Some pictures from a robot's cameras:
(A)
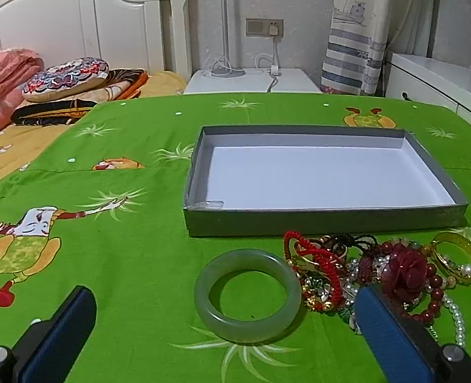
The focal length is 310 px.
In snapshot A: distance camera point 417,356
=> 6.5 cm
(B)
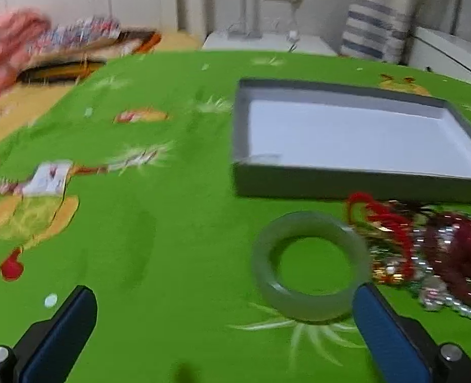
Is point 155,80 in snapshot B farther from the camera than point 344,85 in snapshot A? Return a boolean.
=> false
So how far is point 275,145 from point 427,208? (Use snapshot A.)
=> 21.5 cm
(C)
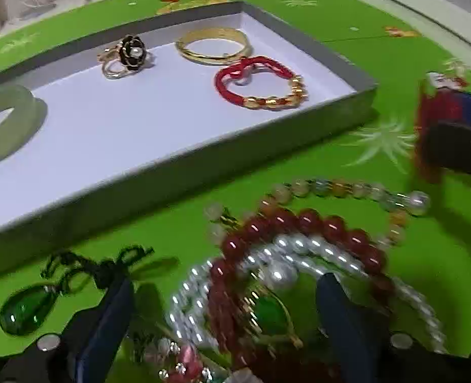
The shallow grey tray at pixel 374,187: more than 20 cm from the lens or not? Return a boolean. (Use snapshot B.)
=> true
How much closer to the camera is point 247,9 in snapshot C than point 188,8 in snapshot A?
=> 99.5 cm
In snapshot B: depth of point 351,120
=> 34.5 cm
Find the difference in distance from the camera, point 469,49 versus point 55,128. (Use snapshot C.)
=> 11.3 cm
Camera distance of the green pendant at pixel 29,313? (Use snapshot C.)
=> 10.8 cm
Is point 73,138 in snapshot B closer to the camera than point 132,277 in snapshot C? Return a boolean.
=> false
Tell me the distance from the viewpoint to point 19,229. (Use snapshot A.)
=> 28.9 cm
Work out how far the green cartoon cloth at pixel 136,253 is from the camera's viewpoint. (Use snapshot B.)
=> 20.7 cm
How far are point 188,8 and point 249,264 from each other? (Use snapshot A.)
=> 137.4 cm
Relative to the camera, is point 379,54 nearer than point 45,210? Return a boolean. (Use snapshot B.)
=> false
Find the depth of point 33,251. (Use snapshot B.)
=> 20.3 cm
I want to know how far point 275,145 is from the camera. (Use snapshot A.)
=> 41.4 cm
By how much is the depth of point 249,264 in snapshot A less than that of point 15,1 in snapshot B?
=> 85.8 cm
